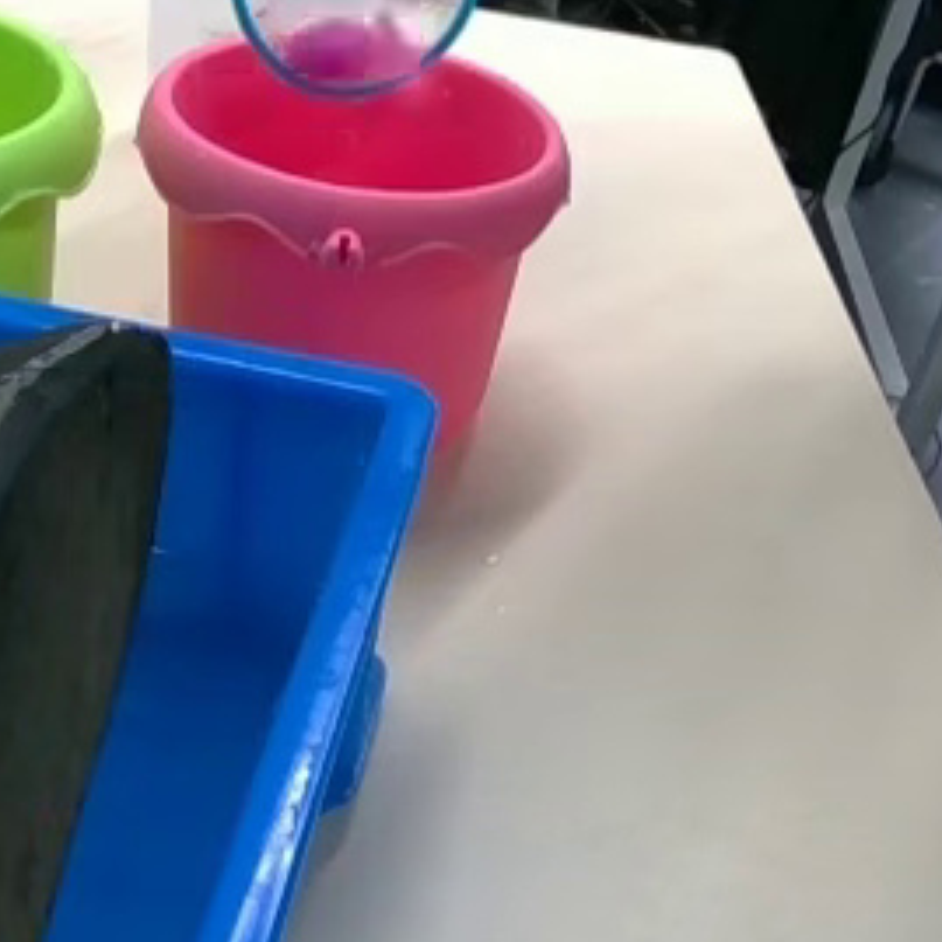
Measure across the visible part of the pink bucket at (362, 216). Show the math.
Actual span ≈ 10.0 cm
Endpoints: (140, 124), (512, 279)
Span in the image = √((512 − 140)² + (279 − 124)²) = 403 px
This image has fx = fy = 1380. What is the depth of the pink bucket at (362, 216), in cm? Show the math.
Depth = focal length × actual span ÷ span in the image = 1380 × 10.0 ÷ 403 = 34.2 cm
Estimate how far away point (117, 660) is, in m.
0.090
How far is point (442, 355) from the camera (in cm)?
35.7
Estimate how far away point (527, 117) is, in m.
0.385
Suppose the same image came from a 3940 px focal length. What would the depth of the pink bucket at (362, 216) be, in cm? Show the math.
Depth = focal length × actual span ÷ span in the image = 3940 × 10.0 ÷ 403 = 97.8 cm
